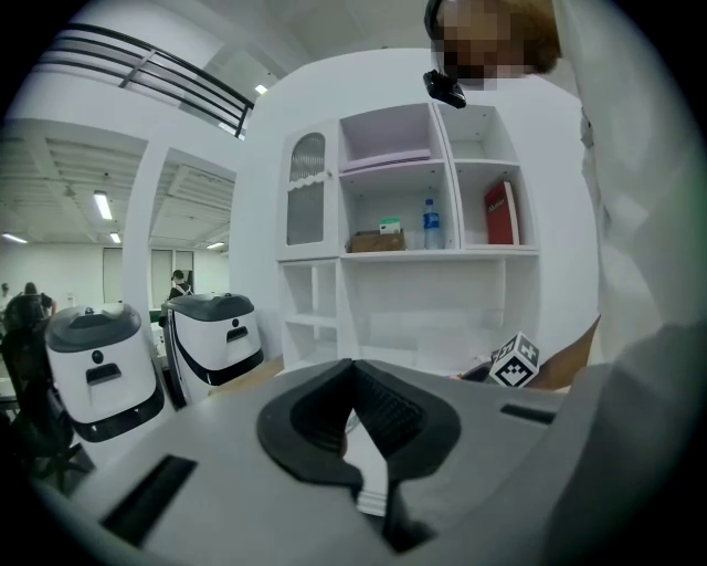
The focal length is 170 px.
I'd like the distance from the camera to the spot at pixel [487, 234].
Its depth is about 62.4 centimetres.
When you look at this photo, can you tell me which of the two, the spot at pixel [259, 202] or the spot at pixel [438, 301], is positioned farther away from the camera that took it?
The spot at pixel [259, 202] is more distant.
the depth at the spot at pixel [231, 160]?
About 139.7 centimetres from the camera.
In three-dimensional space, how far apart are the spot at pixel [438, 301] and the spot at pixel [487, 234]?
My estimate is 38.8 centimetres.
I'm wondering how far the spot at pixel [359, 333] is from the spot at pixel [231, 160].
Somewhere around 222.0 centimetres.
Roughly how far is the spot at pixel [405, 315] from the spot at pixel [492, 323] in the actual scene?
Just about 41.7 centimetres.
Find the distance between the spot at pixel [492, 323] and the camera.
Roughly 62.8 centimetres from the viewpoint.
